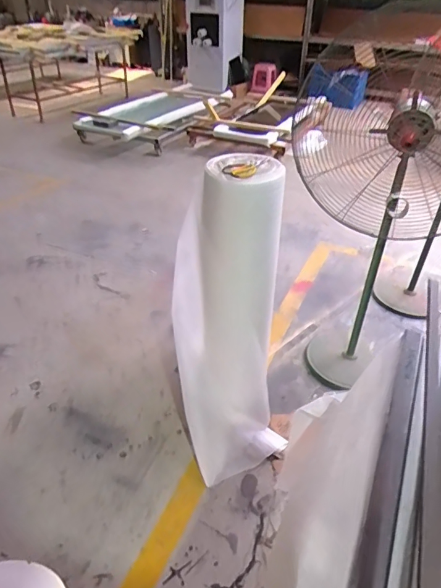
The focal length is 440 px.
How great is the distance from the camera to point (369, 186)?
1660 millimetres

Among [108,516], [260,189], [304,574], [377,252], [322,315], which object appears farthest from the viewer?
[322,315]

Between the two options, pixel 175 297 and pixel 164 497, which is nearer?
pixel 164 497

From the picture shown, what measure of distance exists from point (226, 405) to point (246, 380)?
14.3 cm

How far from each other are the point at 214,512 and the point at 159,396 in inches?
23.81

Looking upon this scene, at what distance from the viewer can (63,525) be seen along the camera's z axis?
1585 mm

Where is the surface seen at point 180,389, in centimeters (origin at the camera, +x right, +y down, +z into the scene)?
(-18.8, 45.0, 208.6)

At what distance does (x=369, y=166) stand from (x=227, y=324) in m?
0.826

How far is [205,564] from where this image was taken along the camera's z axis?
1.484 meters

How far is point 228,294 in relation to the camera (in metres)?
1.796

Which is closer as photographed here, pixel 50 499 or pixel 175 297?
pixel 50 499

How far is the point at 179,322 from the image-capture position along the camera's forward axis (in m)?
1.978

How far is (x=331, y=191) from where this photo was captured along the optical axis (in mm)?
1662

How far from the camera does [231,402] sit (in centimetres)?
193.4

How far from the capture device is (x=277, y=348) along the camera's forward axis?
240.6 centimetres

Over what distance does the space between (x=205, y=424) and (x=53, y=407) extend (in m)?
0.697

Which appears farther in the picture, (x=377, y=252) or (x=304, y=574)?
(x=377, y=252)

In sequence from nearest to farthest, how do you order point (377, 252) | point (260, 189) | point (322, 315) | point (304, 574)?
point (304, 574), point (260, 189), point (377, 252), point (322, 315)

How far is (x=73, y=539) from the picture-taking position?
1.546 m

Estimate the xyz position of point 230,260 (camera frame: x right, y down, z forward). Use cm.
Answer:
(3.9, -12.9, 169.4)

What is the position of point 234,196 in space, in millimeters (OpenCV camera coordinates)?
(47, -326, 1487)

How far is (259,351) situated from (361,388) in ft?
3.257

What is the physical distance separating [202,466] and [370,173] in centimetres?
130.6
